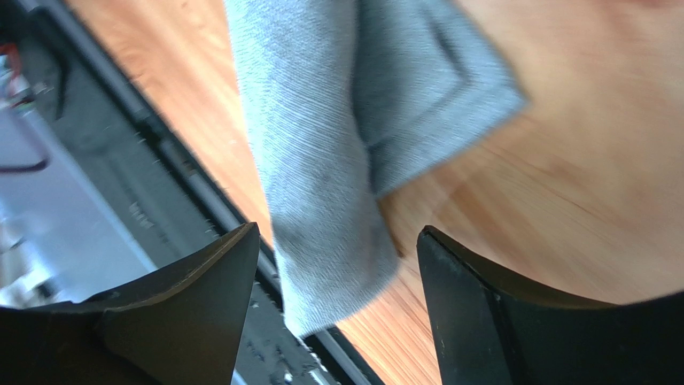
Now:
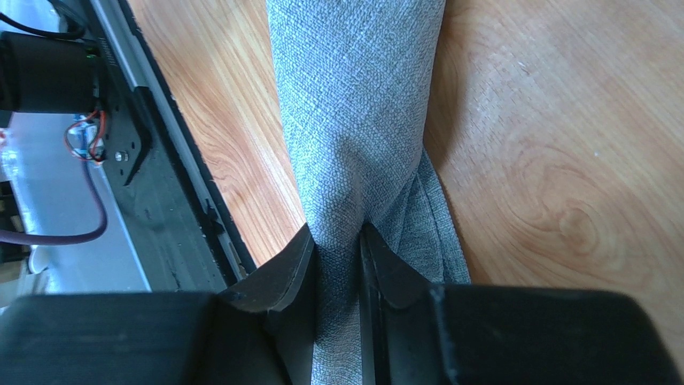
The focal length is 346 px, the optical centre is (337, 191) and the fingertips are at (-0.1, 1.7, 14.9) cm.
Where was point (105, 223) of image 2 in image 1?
[47, 160]
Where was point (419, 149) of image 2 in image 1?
out of view
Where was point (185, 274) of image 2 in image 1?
[137, 186]
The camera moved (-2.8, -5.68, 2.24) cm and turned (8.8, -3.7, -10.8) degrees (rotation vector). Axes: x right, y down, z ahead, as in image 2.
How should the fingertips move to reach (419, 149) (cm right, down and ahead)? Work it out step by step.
Match in image 1: out of view, so can't triangulate
Depth: about 13.2 cm
Right of the camera = (x - centre x) * depth / focal length = (419 - 337) * 13.2 / 346 = 3.1 cm
Down from the camera = (y - centre y) * depth / focal length = (149 - 191) * 13.2 / 346 = -1.6 cm
Offset = (right, down, depth) - fingertips = (3.1, -1.6, 13.2) - (-0.1, 1.7, 14.9) = (3.2, -3.3, -1.7) cm
Between the fingers? no
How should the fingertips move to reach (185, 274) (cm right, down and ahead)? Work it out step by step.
Match in image 1: (137, 186)
Lens distortion: small
With the camera's turn undone = (137, 186) rotated by (-8.8, 3.7, 10.8) degrees = (165, 204)
Disparity in y = 204 - 274 = -70 px
Pixels from centre = 204 - 191 = 13 px
Depth = (focal length * move down - pixels from centre * move ahead) / disparity = (346 * (-5.68) - 13 * 2.24) / (-70) = (-1965.28 - 29.12) / (-70) = -1994.4 / (-70) = 28.5 cm
Right of the camera = (x - centre x) * depth / focal length = (185 - 337) * 28.5 / 346 = -12.5 cm
Down from the camera = (y - centre y) * depth / focal length = (274 - 191) * 28.5 / 346 = 6.8 cm
Offset = (right, down, depth) - fingertips = (-12.5, 6.8, 28.5) - (-0.1, 1.7, 14.9) = (-12.4, 5.1, 13.6) cm
Between the fingers? no
